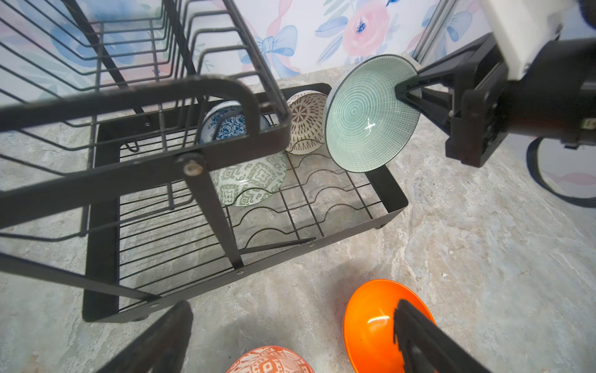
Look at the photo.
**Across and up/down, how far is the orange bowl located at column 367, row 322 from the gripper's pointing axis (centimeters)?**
9.8 cm right, 17.5 cm down

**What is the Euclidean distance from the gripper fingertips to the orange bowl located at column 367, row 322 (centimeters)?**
~22.7 cm

